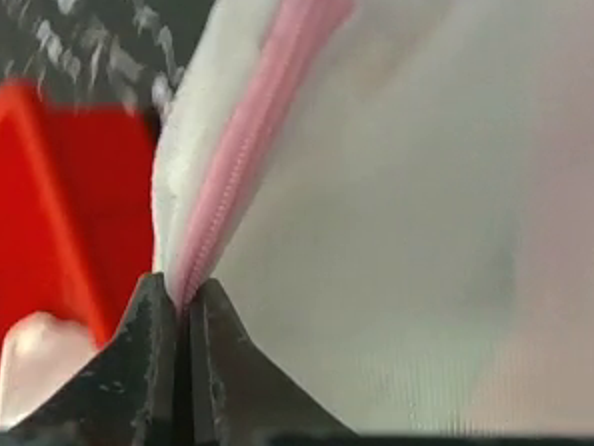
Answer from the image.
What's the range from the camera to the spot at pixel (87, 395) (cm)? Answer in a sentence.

The spot at pixel (87, 395) has a depth from the camera of 8.7 centimetres.

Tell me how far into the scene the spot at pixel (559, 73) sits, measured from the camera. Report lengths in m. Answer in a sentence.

Seen from the camera, the spot at pixel (559, 73) lies at a depth of 0.244 metres.

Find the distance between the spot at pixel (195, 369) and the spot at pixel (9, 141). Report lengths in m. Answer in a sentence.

The spot at pixel (9, 141) lies at a distance from the spot at pixel (195, 369) of about 0.325 metres.

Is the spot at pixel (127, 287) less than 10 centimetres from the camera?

no

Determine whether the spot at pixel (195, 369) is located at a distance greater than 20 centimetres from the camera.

no

